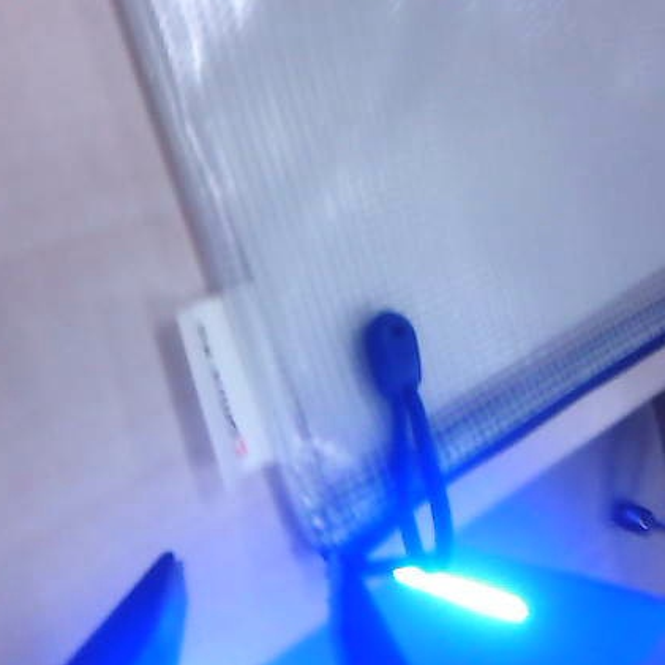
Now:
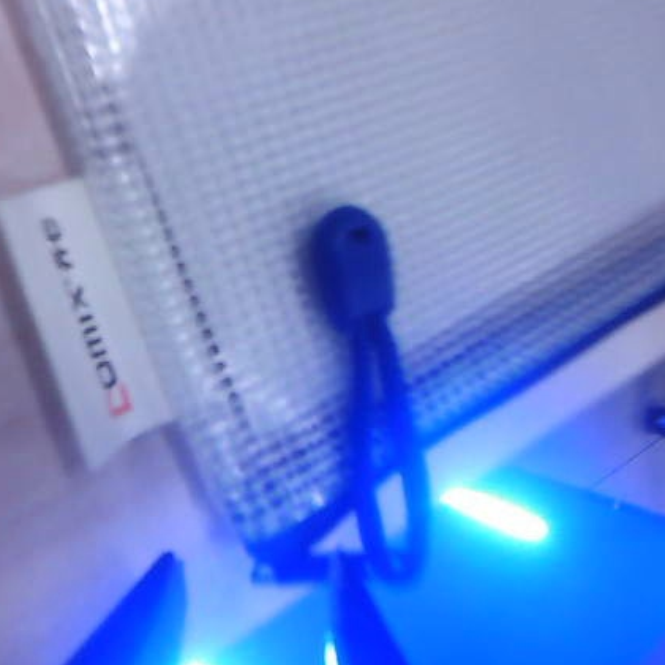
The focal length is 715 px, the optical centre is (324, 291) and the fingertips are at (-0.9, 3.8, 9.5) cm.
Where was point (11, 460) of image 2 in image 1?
[170, 487]
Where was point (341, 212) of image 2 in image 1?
[384, 317]
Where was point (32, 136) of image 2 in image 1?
[188, 268]
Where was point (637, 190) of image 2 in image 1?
[592, 293]
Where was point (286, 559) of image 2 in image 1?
[349, 565]
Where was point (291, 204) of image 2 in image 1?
[350, 312]
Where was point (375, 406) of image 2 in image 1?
[410, 452]
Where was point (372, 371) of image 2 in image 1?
[407, 427]
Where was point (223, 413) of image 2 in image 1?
[306, 458]
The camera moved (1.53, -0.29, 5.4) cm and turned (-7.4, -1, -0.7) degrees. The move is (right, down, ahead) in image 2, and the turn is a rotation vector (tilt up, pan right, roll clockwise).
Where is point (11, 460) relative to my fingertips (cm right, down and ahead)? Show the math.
Match in image 1: (170, 487)
Lens distortion: small
Corrected for the turn = (170, 487) rotated by (7.4, 1, 0.7) degrees = (185, 388)
Parallax in x = 185 - 11 = 174 px
Pixels from centre = 185 - 324 = -139 px
Depth = (focal length * move right - pixels from centre * move ahead) / parallax = (715 * 1.53 - (-139) * 5.4) / 174 = (1093.95 - (-750.6)) / 174 = 1844.55 / 174 = 10.6 cm
Right of the camera = (x - centre x) * depth / focal length = (11 - 324) * 10.6 / 715 = -4.6 cm
Down from the camera = (y - centre y) * depth / focal length = (460 - 291) * 10.6 / 715 = 2.5 cm
Offset = (right, down, depth) - fingertips = (-4.6, 2.5, 10.6) - (-0.9, 3.8, 9.5) = (-3.7, -1.3, 1.1) cm
Between the fingers? no
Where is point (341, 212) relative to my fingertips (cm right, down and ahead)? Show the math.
Match in image 1: (384, 317)
Lens distortion: small
Corrected for the turn = (384, 317) rotated by (7.4, 1, 0.7) degrees = (397, 225)
Parallax in x = 397 - 341 = 56 px
Pixels from centre = 397 - 324 = 73 px
Depth = (focal length * move right - pixels from centre * move ahead) / parallax = (715 * 1.53 - 73 * 5.4) / 56 = (1093.95 - 394.2) / 56 = 699.75 / 56 = 12.5 cm
Right of the camera = (x - centre x) * depth / focal length = (341 - 324) * 12.5 / 715 = 0.3 cm
Down from the camera = (y - centre y) * depth / focal length = (212 - 291) * 12.5 / 715 = -1.4 cm
Offset = (right, down, depth) - fingertips = (0.3, -1.4, 12.5) - (-0.9, 3.8, 9.5) = (1.2, -5.2, 3.0) cm
Between the fingers? no
